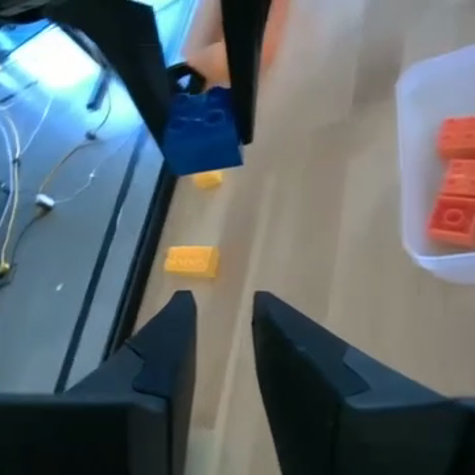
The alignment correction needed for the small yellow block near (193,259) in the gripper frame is 0.1 cm right and 13.4 cm down.
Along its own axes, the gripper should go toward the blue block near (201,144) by 0.3 cm left and 3.2 cm up.
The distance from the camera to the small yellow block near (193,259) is 50.2 cm.
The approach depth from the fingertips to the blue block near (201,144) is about 9.2 cm.
